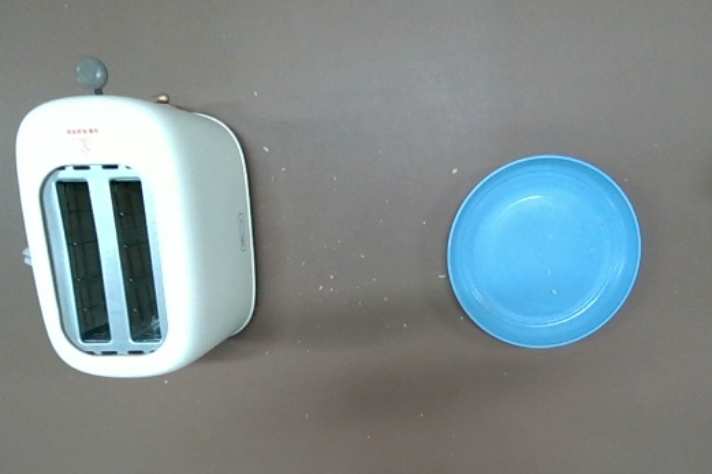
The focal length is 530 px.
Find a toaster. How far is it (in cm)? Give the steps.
Location: (137, 200)
Edge pixels: (123, 97), (154, 375)
Size in the image = √((154 − 123)² + (375 − 97)²) = 280 px
Actual size ≈ 21.7 cm
Distance = focal length × actual size ÷ size in the image = 530 × 21.7 ÷ 280 = 41.1 cm
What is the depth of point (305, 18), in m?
0.520
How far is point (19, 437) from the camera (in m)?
0.624
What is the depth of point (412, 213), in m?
0.560
